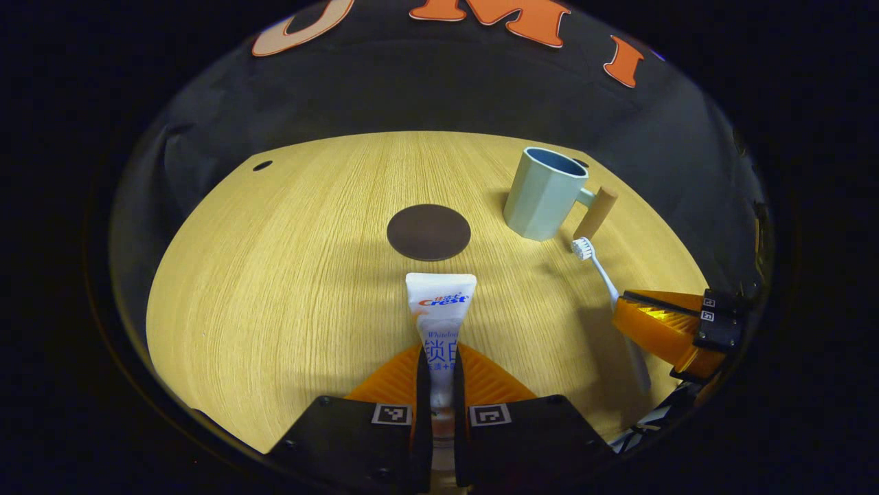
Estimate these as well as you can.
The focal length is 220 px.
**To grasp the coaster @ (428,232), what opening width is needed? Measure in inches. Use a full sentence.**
The coaster @ (428,232) is approximately 3.5 in in width.

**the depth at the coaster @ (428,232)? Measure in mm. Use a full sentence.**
The distance between the lens and the coaster @ (428,232) is 227 mm.

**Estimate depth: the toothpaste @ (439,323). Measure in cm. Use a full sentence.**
The toothpaste @ (439,323) appears at a camera distance of 13.3 cm.

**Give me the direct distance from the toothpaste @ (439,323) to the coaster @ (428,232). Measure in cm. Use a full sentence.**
Measured point to point, the toothpaste @ (439,323) and the coaster @ (428,232) are 12.1 cm apart.

